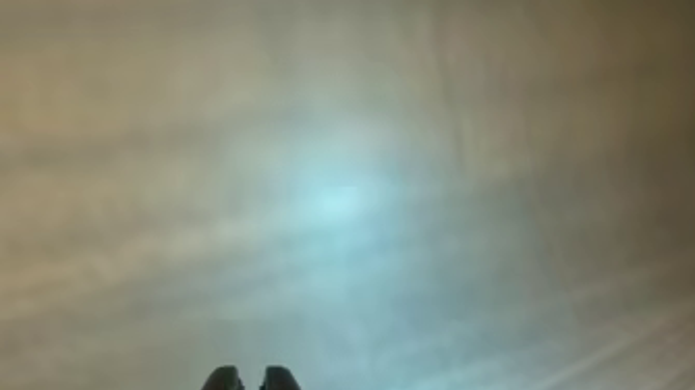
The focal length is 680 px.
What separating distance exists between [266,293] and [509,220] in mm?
164

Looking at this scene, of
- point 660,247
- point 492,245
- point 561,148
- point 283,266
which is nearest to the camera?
point 283,266

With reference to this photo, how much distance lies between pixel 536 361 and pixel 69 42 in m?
0.302

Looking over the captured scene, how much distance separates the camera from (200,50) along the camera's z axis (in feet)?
0.983

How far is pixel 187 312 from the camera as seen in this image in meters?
0.282

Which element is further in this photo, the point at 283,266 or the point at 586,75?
the point at 586,75

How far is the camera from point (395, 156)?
0.359 m

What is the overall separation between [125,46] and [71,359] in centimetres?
13.1

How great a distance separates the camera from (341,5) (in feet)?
1.149

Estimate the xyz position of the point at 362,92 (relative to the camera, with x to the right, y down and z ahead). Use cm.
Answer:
(0.6, -5.3, 35.1)

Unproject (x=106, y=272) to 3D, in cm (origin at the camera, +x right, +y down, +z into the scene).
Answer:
(-9.7, 3.1, 26.3)

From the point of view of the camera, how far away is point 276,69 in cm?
32.3

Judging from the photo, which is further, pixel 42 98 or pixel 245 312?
pixel 245 312

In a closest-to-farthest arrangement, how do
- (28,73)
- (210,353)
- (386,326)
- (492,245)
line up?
(28,73) → (210,353) → (386,326) → (492,245)

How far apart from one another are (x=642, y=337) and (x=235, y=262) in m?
0.292

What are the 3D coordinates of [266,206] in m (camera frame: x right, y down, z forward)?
(-0.038, 0.005, 0.310)

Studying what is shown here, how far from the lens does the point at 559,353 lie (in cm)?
41.3

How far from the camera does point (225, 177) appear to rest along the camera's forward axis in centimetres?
29.9

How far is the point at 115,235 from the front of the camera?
0.877ft

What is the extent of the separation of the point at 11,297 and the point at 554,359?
0.988ft

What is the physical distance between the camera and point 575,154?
0.446 meters

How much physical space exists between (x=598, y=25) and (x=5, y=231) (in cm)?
40.2

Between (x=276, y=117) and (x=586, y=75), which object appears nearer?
(x=276, y=117)
